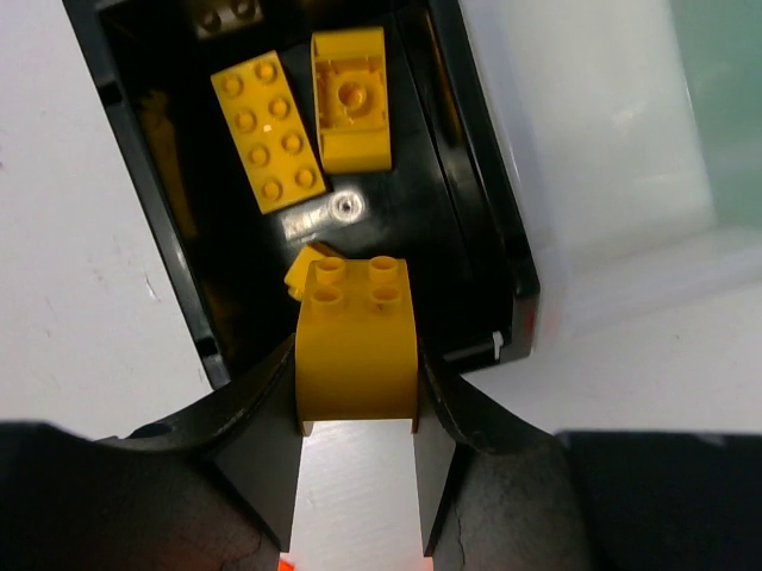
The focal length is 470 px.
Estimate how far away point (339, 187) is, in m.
0.23
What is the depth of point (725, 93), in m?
0.20
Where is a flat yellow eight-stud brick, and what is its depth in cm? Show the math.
Location: (270, 132)
Opposite edges: (242, 63), (294, 202)
Span in the image = sqrt((294 - 242)^2 + (202 - 63)^2) = 148 px
Actual span: about 6.4 cm
Distance = focal length * actual span / span in the image = 470 * 6.4 / 148 = 20.3 cm
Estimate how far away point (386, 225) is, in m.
0.23
